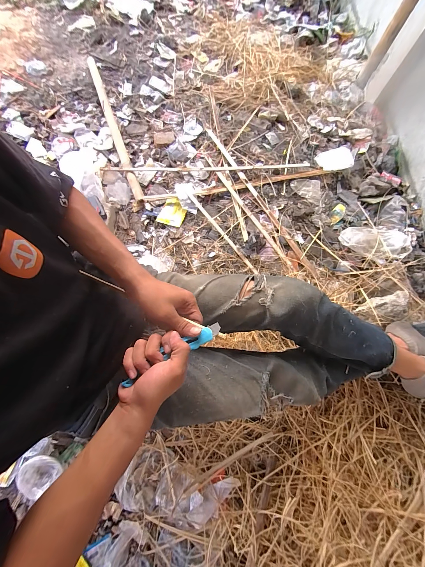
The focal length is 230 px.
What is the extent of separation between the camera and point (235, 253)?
888 mm

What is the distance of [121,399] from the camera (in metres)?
0.308

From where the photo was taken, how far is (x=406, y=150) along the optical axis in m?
1.030

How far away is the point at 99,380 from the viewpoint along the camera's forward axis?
393 millimetres

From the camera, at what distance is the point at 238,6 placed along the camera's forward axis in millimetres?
1389

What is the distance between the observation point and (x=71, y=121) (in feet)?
3.508

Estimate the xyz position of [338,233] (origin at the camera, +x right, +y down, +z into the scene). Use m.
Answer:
(0.532, -0.211, 0.960)

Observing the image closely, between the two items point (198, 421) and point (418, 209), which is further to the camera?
point (418, 209)

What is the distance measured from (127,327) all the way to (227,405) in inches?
10.16

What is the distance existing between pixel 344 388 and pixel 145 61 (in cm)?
172.9

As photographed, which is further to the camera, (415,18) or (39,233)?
(415,18)

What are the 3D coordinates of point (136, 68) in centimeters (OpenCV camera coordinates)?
(-39.2, -111.1, 117.8)

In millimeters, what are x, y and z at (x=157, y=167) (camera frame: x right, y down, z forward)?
(-241, -508, 1001)

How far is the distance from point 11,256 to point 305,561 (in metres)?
0.943

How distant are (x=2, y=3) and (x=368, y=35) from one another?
1.987 m

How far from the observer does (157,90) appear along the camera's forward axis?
1.135 meters

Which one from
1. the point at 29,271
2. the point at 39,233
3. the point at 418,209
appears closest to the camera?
the point at 29,271

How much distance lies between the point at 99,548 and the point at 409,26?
7.161ft

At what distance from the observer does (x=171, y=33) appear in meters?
1.243

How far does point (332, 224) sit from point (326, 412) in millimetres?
728

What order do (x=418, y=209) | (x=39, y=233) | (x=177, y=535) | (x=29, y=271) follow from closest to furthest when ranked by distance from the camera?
(x=29, y=271), (x=39, y=233), (x=177, y=535), (x=418, y=209)

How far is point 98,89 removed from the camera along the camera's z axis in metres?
1.095

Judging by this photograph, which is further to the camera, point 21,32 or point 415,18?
point 21,32
